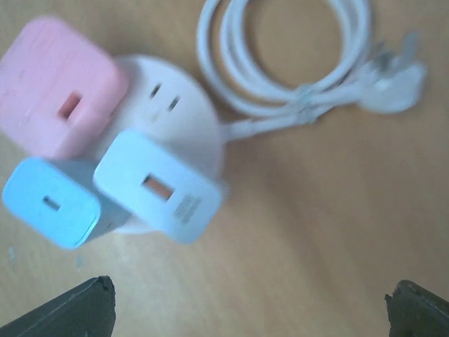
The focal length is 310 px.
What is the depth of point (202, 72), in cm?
20.0
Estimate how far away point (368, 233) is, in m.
0.202
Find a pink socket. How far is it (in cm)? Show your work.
Location: (64, 87)
Opposite edges: (17, 143), (90, 41)
Apparent size = √((90 − 17)² + (143 − 41)²) = 125 px
Real size ≈ 6.4 cm
Distance from the camera = focal length × real size / apparent size = 310 × 6.4 / 125 = 15.9 cm
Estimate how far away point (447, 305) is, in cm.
7.0
